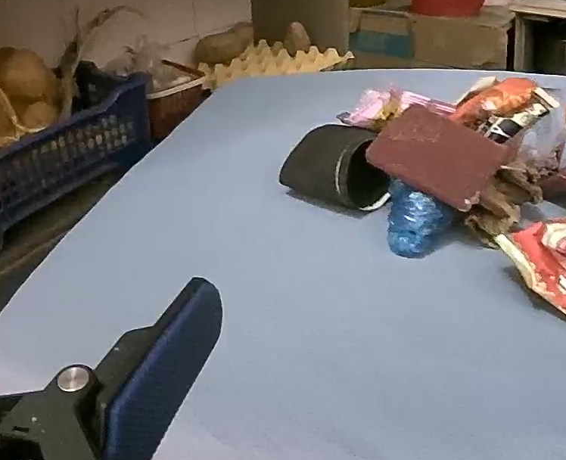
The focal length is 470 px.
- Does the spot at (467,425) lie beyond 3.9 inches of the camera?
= Yes
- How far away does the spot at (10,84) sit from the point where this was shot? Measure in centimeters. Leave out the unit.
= 51.7
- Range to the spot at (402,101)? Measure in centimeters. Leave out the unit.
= 32.9
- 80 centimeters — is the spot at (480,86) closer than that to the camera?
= Yes
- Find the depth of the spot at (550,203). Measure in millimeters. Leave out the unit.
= 317
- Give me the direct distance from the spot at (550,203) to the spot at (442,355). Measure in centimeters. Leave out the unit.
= 17.4
